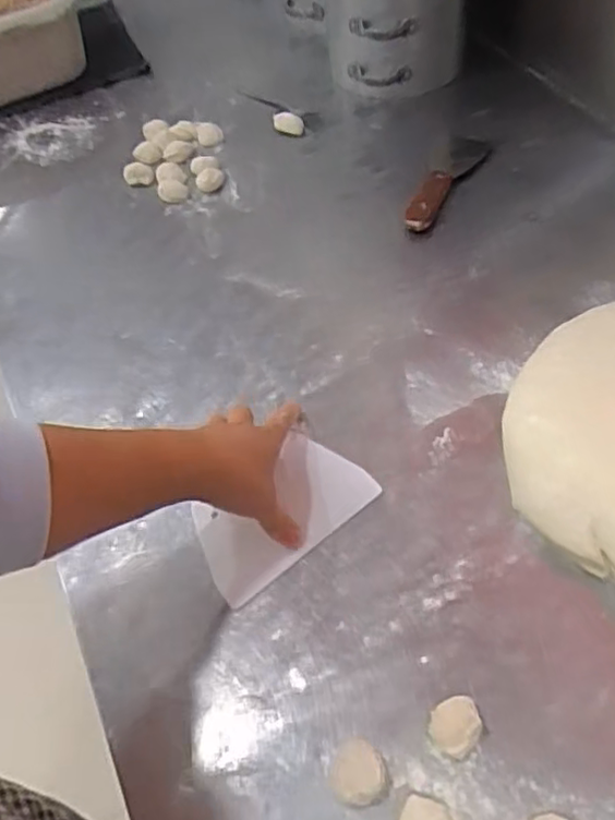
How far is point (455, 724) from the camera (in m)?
0.451
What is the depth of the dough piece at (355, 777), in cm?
45.2
